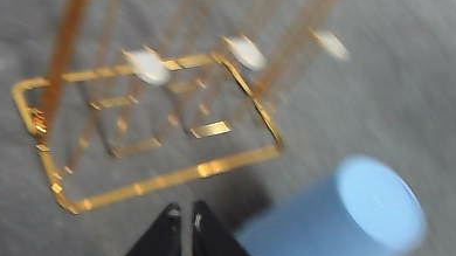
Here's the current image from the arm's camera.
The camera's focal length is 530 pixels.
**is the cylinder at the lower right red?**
no, it's light blue

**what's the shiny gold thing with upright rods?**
a metal wire rack

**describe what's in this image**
A blurry close-up shows a gold wire rack with white-tipped prongs on a dark grey surface, a blue cylindrical object beside it and dark gripper tips at the bottom edge.

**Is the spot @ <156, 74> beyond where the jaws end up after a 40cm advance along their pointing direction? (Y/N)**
N.

